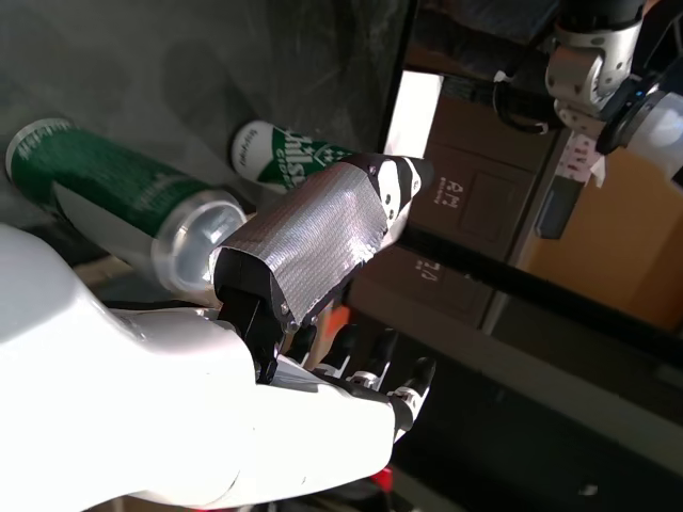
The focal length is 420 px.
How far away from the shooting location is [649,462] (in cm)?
203.3

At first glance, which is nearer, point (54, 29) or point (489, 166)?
point (54, 29)

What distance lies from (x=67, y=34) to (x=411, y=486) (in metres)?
3.224

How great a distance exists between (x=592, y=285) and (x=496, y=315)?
0.536 m

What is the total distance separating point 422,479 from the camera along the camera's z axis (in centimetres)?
282.5

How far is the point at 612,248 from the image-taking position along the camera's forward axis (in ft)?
6.672

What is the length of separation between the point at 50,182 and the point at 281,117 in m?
0.225

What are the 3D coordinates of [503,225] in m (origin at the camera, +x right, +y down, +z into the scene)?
(0.703, -0.146, 1.867)

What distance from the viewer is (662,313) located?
203.3 cm

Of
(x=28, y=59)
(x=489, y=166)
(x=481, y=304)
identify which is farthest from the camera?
(x=481, y=304)

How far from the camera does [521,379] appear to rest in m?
2.189

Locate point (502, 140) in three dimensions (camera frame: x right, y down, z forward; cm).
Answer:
(64.1, -48.3, 170.8)

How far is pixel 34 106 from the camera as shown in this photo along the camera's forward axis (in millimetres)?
216

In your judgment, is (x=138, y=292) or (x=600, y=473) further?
(x=600, y=473)

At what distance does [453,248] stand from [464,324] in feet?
5.128

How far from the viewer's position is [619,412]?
78.23 inches

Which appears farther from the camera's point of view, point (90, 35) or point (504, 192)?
point (504, 192)

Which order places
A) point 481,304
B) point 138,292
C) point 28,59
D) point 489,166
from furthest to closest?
point 481,304 > point 489,166 > point 138,292 > point 28,59

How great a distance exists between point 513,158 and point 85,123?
1.731m

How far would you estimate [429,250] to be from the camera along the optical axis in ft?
2.595

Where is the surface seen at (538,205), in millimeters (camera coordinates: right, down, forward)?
(811, -223, 1756)

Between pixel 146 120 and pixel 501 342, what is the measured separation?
7.140ft

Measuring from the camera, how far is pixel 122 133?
263mm
